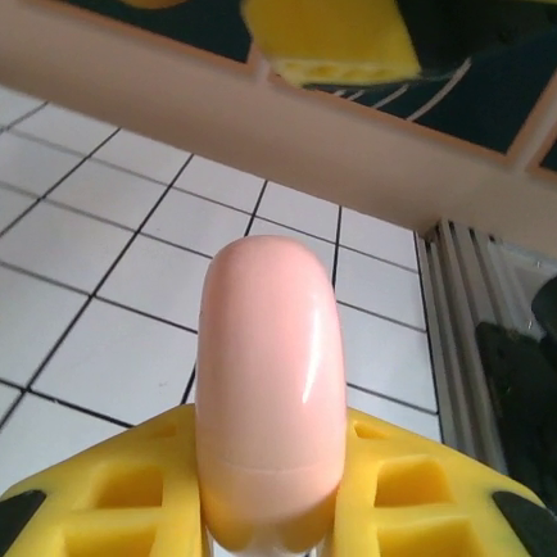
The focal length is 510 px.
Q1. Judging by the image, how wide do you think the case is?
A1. 19 millimeters

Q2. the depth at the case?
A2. 62 millimeters

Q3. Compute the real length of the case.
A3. 38 millimeters

